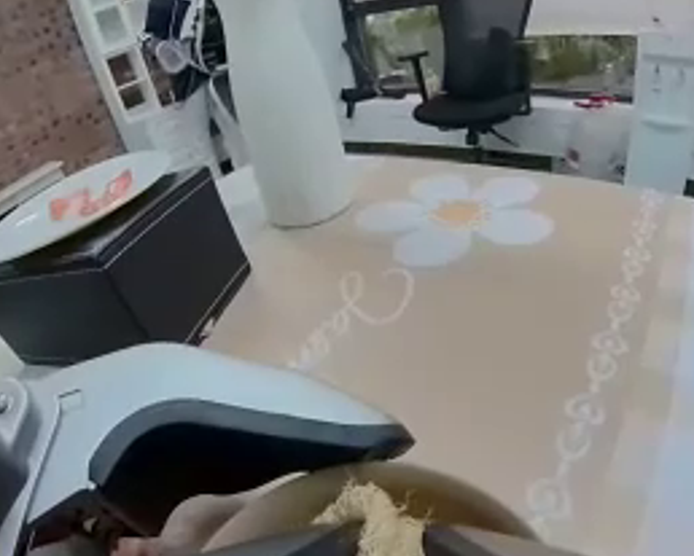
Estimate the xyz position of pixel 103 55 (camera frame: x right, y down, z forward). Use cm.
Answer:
(-177.9, -164.1, 265.4)

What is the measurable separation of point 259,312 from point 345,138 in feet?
10.52

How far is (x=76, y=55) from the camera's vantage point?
8.626ft

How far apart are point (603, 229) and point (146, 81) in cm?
345.5

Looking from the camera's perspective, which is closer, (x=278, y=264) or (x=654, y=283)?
(x=654, y=283)

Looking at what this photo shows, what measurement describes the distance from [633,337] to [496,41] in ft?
7.28

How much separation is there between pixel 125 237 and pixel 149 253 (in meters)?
0.02

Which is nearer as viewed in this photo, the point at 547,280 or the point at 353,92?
the point at 547,280

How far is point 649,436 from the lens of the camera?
14.8cm

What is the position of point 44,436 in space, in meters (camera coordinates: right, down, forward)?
(-0.082, 0.039, 0.092)

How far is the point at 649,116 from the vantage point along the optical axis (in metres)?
1.47

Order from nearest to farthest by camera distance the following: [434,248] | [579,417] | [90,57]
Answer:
[579,417] → [434,248] → [90,57]

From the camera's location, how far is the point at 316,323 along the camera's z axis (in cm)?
27.9

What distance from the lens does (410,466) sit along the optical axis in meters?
0.12

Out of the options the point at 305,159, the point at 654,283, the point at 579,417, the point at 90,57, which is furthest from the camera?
the point at 90,57

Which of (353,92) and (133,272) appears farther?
(353,92)

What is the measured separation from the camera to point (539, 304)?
24.0 cm

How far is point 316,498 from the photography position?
130 mm

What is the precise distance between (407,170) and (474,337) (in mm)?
293

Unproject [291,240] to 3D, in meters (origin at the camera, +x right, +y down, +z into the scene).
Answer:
(-0.053, -0.036, 0.393)

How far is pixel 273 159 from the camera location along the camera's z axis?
1.252ft

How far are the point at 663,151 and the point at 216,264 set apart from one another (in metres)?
2.00

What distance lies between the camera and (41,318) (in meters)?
0.27
